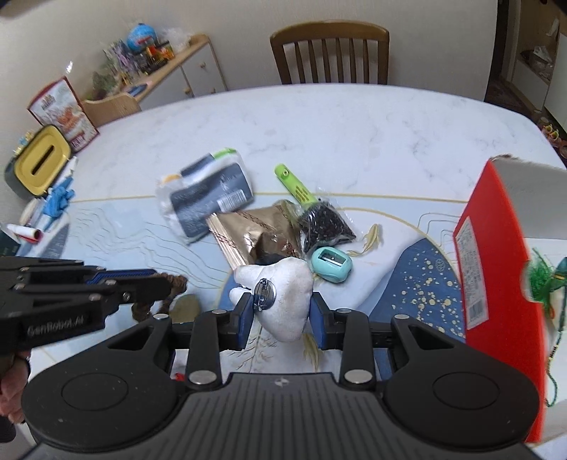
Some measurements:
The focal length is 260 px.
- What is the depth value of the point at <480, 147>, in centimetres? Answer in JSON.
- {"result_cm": 30.8}
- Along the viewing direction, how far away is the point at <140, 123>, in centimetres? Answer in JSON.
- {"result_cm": 55.4}
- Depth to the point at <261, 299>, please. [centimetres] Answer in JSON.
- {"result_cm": 14.2}
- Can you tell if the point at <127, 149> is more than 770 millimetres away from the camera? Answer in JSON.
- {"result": false}
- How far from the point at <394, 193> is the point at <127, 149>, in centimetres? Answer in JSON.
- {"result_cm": 53.2}
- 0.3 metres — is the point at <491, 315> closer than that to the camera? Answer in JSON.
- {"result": true}
